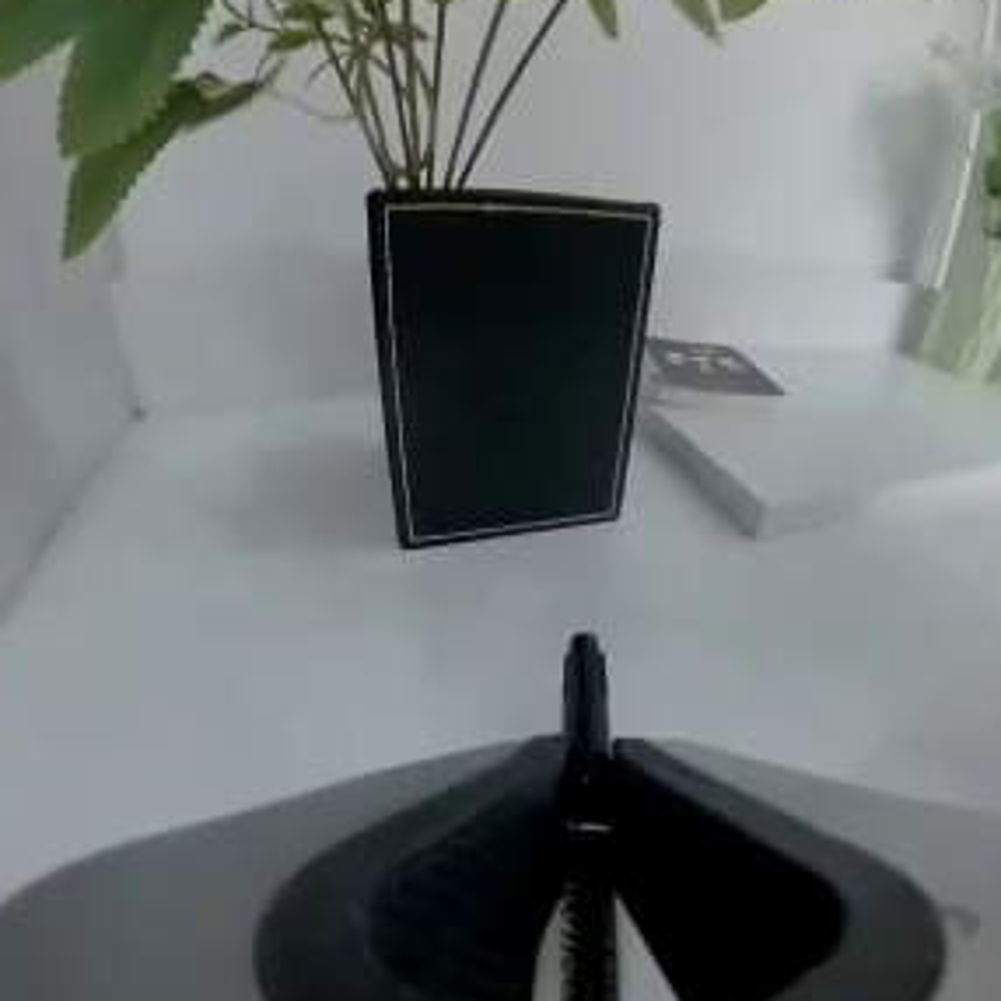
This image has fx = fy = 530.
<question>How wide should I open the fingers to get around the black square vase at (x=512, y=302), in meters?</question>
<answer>0.084 meters</answer>
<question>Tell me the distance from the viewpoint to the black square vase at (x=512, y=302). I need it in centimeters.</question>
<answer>15.3 centimeters</answer>
